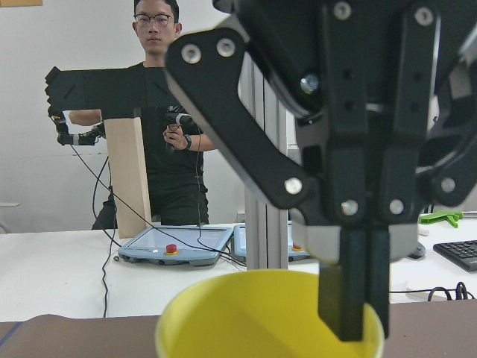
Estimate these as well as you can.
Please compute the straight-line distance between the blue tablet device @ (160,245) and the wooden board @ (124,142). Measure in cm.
Estimated: 35.0 centimeters.
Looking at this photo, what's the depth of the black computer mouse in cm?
I'd say 93.4 centimeters.
